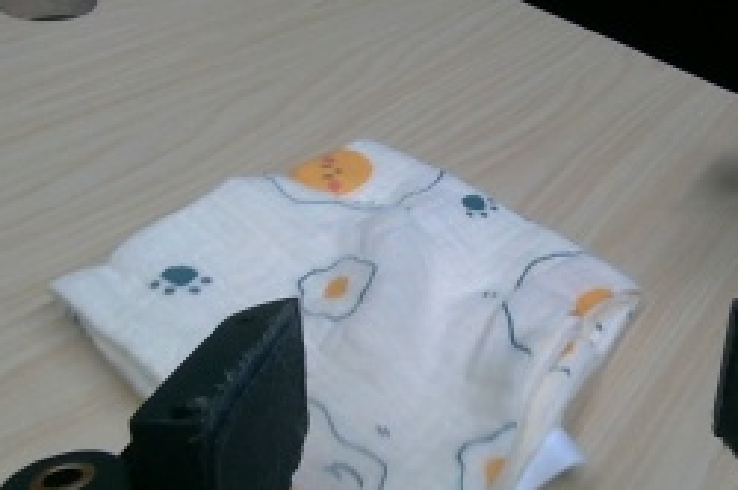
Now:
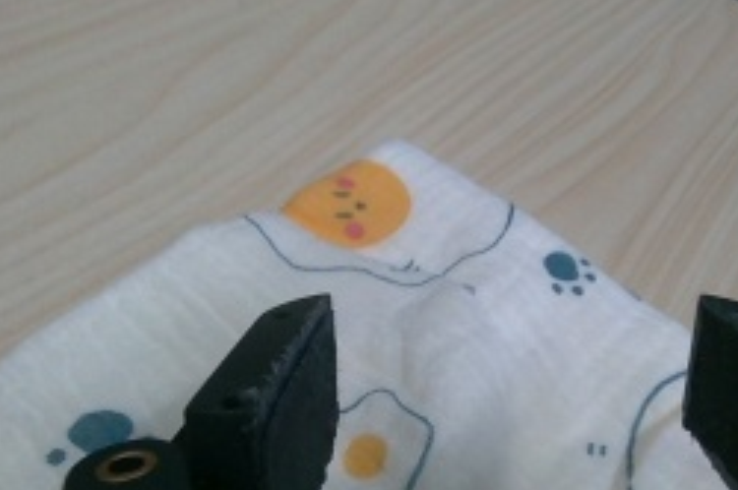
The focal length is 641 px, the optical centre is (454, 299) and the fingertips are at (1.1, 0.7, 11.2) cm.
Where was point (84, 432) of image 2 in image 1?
[170, 274]
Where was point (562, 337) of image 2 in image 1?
[471, 237]
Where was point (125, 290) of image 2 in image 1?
[190, 210]
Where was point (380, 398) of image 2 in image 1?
[346, 261]
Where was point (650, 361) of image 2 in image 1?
[531, 249]
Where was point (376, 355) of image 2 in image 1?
[343, 241]
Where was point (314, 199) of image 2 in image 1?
[308, 168]
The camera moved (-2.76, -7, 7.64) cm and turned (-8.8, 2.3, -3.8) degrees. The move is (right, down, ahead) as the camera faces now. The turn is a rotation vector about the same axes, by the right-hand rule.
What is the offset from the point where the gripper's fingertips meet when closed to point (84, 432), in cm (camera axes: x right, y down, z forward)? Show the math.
In image 1: (170, 274)
Lens distortion: small
With the camera's turn undone = (170, 274) rotated by (8.8, -2.3, 3.8) degrees = (138, 152)
Shift in y = 152 - 432 = -280 px
Pixels from centre = 152 - 299 = -147 px
Depth = (focal length × move down - pixels from centre × move ahead) / shift = (641 × (-7) - (-147) × 7.64) / (-280) = (-4487 - (-1123.08)) / (-280) = -3363.92 / (-280) = 12.0 cm
Right of the camera = (x - centre x) × depth / focal length = (84 - 454) × 12.0 / 641 = -6.9 cm
Down from the camera = (y - centre y) × depth / focal length = (432 - 299) × 12.0 / 641 = 2.5 cm
Offset = (right, down, depth) - fingertips = (-6.9, 2.5, 12.0) - (1.1, 0.7, 11.2) = (-8.0, 1.8, 0.8) cm
Is that point where the fingertips would close? no
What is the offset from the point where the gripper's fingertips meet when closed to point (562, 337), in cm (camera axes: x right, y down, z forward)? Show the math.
In image 1: (471, 237)
Lens distortion: small
With the camera's turn undone = (471, 237) rotated by (8.8, -2.3, 3.8) degrees = (453, 136)
Shift in y = 136 - 337 = -201 px
Pixels from centre = 136 - 299 = -163 px
Depth = (focal length × move down - pixels from centre × move ahead) / shift = (641 × (-7) - (-163) × 7.64) / (-201) = (-4487 - (-1245.32)) / (-201) = -3241.68 / (-201) = 16.1 cm
Right of the camera = (x - centre x) × depth / focal length = (562 - 454) × 16.1 / 641 = 2.7 cm
Down from the camera = (y - centre y) × depth / focal length = (337 - 299) × 16.1 / 641 = 1.0 cm
Offset = (right, down, depth) - fingertips = (2.7, 1.0, 16.1) - (1.1, 0.7, 11.2) = (1.6, 0.3, 4.9) cm
Is that point where the fingertips would close? no
